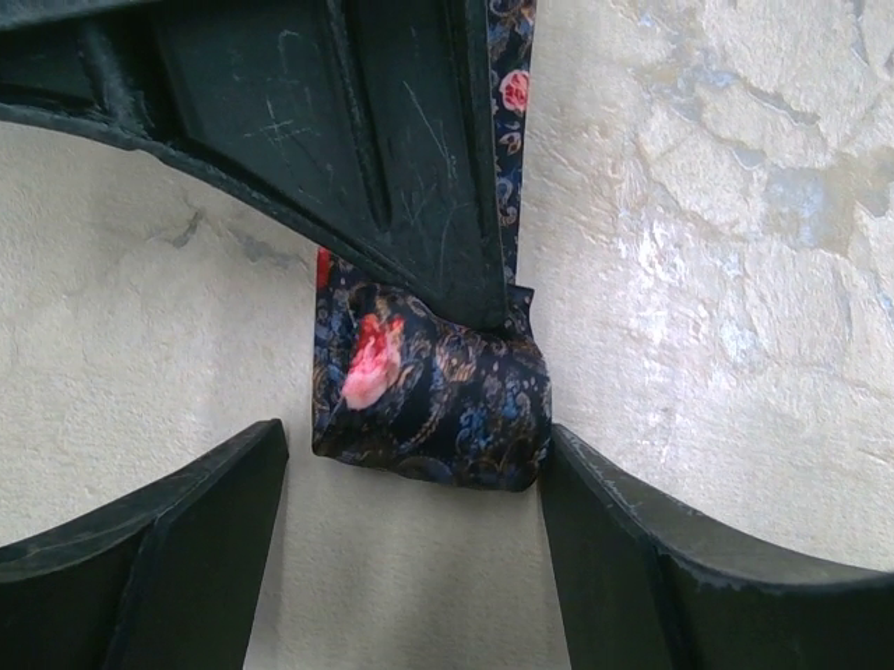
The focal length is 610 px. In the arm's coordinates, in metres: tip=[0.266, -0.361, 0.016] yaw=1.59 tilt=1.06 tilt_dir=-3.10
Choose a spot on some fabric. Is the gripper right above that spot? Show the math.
Fabric: pixel (429, 387)
Where the gripper would land: (409, 436)
Gap right in the image ≈ 0.006 m
Gap up in the image ≈ 0.009 m
Image right, in the arm's axes = (cos(yaw), sin(yaw)) = (cos(1.59), sin(1.59)) = (-0.019, 1.000)
Image up, in the arm's axes = (-sin(yaw), cos(yaw)) = (-1.000, -0.019)
Move = gap right × image right + gap up × image up = 0.006 × (-0.019, 1.000) + 0.009 × (-1.000, -0.019) = (-0.009, 0.006) m
Target = tip + move = (0.266, -0.361) + (-0.009, 0.006) = (0.257, -0.355) m
Length of the move = √((-0.009)² + 0.006²) = 0.011 m
Lined up (within 0.02 m)? 0.011 < 0.02, so yes
